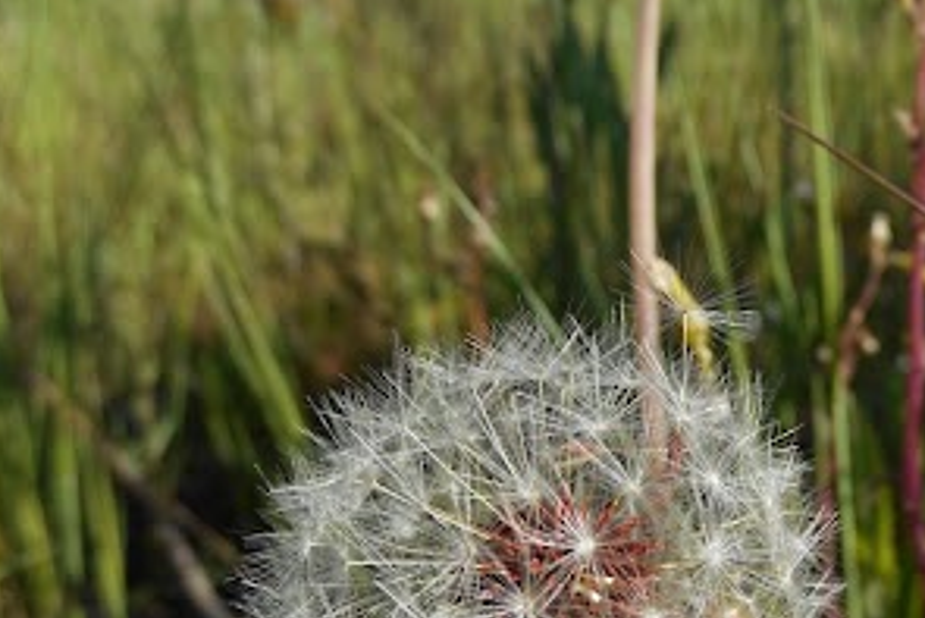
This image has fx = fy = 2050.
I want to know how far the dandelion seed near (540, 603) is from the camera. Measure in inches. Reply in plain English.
I'd estimate 6.3 inches.
